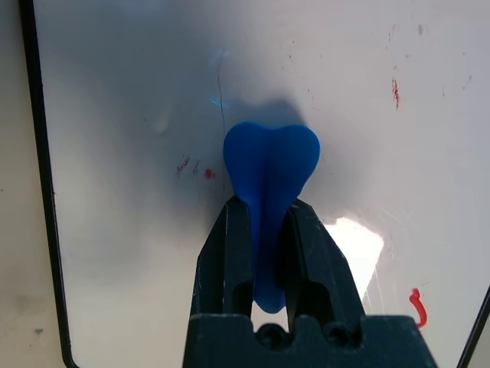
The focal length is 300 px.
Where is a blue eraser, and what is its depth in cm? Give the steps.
Pixel: (269, 165)
Endpoints: (264, 309), (272, 127)
Apparent span = sqrt((272 - 264)**2 + (309 - 127)**2) = 182 px
Physical span ~ 7.0 cm
Distance from the camera = focal length * physical span / apparent span = 300 * 7.0 / 182 = 11.5 cm
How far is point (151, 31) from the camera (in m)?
0.115
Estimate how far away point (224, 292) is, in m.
0.076
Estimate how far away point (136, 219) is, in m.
0.139
